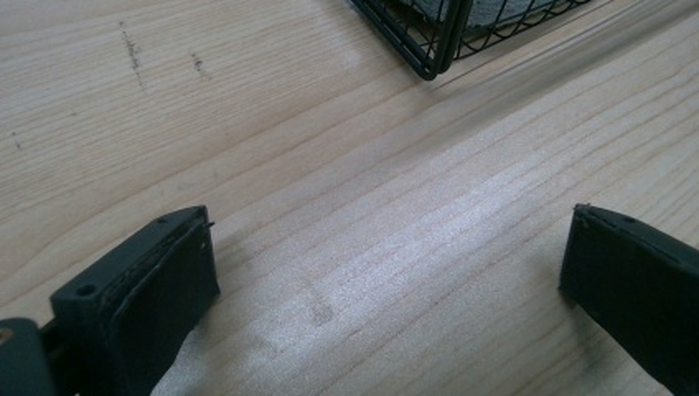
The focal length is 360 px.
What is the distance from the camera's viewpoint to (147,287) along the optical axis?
0.06m

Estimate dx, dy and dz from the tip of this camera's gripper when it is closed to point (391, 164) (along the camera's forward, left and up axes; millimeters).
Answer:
(2, -4, 18)

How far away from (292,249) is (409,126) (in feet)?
0.19

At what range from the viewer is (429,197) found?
0.11 m

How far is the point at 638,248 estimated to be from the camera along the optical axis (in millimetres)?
66

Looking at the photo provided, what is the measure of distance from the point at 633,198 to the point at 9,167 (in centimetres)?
19.8

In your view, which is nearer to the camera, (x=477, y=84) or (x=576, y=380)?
(x=576, y=380)

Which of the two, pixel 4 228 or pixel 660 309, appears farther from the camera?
pixel 4 228

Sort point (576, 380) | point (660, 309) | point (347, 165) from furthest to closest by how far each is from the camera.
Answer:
point (347, 165)
point (576, 380)
point (660, 309)

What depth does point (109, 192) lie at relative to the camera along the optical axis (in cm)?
11.1

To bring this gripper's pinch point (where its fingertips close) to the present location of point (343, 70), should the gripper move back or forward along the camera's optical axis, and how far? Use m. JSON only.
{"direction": "forward", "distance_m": 0.020}

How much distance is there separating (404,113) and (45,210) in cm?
11.8

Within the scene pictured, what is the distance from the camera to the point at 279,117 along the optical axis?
12.4cm

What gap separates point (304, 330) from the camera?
0.09 meters

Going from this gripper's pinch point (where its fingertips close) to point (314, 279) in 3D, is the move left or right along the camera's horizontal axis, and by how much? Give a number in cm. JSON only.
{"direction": "left", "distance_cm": 1.9}

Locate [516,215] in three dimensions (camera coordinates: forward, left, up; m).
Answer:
(0.107, -0.050, -0.005)

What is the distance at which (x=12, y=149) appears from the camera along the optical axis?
0.388 ft

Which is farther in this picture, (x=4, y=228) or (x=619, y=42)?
(x=619, y=42)

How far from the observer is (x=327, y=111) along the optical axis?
12.5 centimetres

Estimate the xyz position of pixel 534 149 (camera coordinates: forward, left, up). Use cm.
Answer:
(11.7, -6.1, 1.6)

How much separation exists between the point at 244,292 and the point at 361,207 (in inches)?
1.62

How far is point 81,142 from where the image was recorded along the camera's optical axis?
12.0cm

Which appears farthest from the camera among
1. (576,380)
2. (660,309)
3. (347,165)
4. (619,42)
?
(619,42)

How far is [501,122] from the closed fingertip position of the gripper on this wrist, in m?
0.05

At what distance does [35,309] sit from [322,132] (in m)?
0.10

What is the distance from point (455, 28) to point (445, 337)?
0.09m

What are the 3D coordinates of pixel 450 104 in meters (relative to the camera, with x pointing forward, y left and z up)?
(0.125, -0.035, 0.033)
